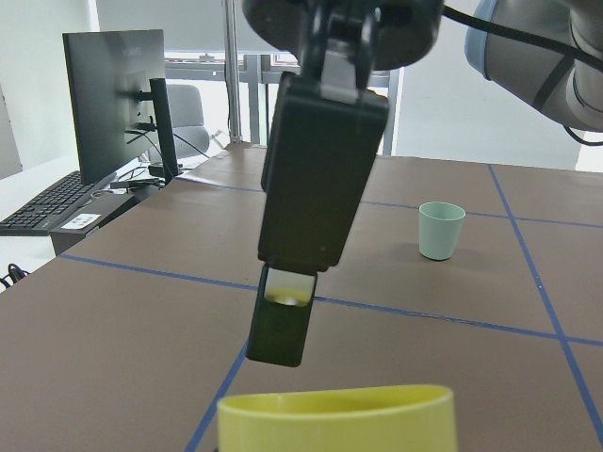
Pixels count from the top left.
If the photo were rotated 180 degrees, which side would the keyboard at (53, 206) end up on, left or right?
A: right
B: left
A
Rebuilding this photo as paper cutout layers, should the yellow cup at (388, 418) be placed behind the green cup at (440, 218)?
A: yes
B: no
B
